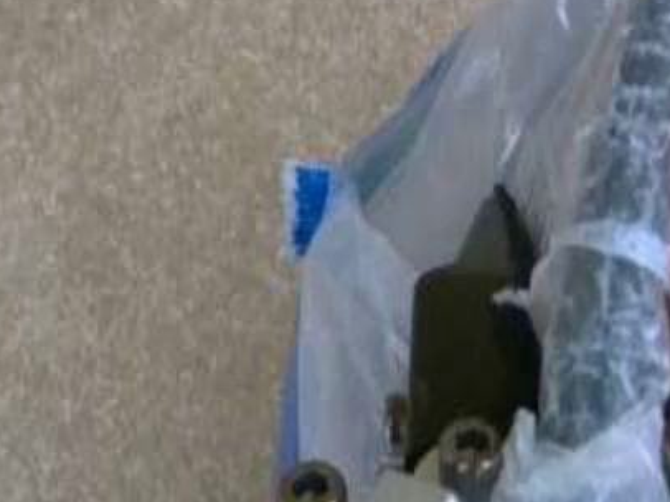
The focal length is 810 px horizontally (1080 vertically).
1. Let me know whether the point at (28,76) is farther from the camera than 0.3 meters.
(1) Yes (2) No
1
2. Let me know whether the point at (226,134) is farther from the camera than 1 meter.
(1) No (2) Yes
1
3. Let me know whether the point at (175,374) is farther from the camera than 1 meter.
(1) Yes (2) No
2
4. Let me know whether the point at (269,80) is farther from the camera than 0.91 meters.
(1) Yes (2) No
2
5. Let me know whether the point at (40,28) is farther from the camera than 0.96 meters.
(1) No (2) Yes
1
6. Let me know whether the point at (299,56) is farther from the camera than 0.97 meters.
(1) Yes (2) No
2
